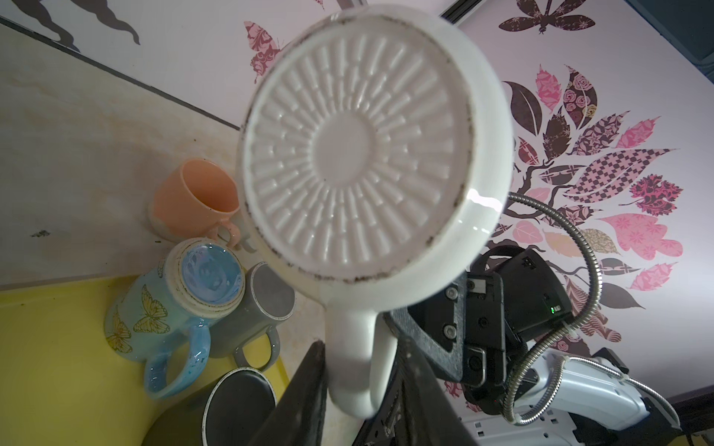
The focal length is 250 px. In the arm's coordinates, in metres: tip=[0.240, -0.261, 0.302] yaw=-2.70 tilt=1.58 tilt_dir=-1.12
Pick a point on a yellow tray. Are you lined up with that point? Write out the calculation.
Yellow tray: at (73, 397)
Spot straight below the gripper: below the image
Gap right in the image ≈ -0.039 m
Gap up in the image ≈ 0.070 m
Image right, in the arm's axes = (cos(yaw), sin(yaw)) = (cos(-2.70), sin(-2.70)) = (-0.904, -0.427)
Image up, in the arm's axes = (-sin(yaw), cos(yaw)) = (0.427, -0.904)
Move = gap right × image right + gap up × image up = -0.039 × (-0.904, -0.427) + 0.070 × (0.427, -0.904) = (0.065, -0.047) m
Goal = tip + move = (0.240, -0.261) + (0.065, -0.047) = (0.305, -0.308) m
Distance to move = √(0.065² + (-0.047)²) = 0.080 m
Lined up (within 0.02 m)? 0.080 ≥ 0.02, so no
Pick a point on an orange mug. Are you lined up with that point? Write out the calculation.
Orange mug: at (194, 203)
Spot straight below the gripper: below the image
Gap right in the image ≈ -0.095 m
Gap up in the image ≈ 0.232 m
Image right, in the arm's axes = (cos(yaw), sin(yaw)) = (cos(-2.70), sin(-2.70)) = (-0.904, -0.427)
Image up, in the arm's axes = (-sin(yaw), cos(yaw)) = (0.427, -0.904)
Move = gap right × image right + gap up × image up = -0.095 × (-0.904, -0.427) + 0.232 × (0.427, -0.904) = (0.185, -0.169) m
Goal = tip + move = (0.240, -0.261) + (0.185, -0.169) = (0.425, -0.430) m
Distance to move = √(0.185² + (-0.169)²) = 0.251 m
Lined up (within 0.02 m)? 0.251 ≥ 0.02, so no
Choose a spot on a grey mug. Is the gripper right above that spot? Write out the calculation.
Grey mug: at (266, 307)
Spot straight below the gripper: below the image
Gap right in the image ≈ 0.042 m
Gap up in the image ≈ 0.158 m
Image right, in the arm's axes = (cos(yaw), sin(yaw)) = (cos(-2.70), sin(-2.70)) = (-0.904, -0.427)
Image up, in the arm's axes = (-sin(yaw), cos(yaw)) = (0.427, -0.904)
Move = gap right × image right + gap up × image up = 0.042 × (-0.904, -0.427) + 0.158 × (0.427, -0.904) = (0.029, -0.161) m
Goal = tip + move = (0.240, -0.261) + (0.029, -0.161) = (0.269, -0.422) m
Distance to move = √(0.029² + (-0.161)²) = 0.164 m
Lined up (within 0.02 m)? 0.164 ≥ 0.02, so no
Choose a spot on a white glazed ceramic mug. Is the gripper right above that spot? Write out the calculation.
White glazed ceramic mug: at (375, 155)
Spot straight below the gripper: below the image
Gap right in the image ≈ -0.052 m
Gap up in the image ≈ 0.009 m
Image right, in the arm's axes = (cos(yaw), sin(yaw)) = (cos(-2.70), sin(-2.70)) = (-0.904, -0.427)
Image up, in the arm's axes = (-sin(yaw), cos(yaw)) = (0.427, -0.904)
Move = gap right × image right + gap up × image up = -0.052 × (-0.904, -0.427) + 0.009 × (0.427, -0.904) = (0.051, 0.014) m
Goal = tip + move = (0.240, -0.261) + (0.051, 0.014) = (0.291, -0.247) m
Distance to move = √(0.051² + 0.014²) = 0.053 m
Lined up (within 0.02 m)? 0.053 ≥ 0.02, so no
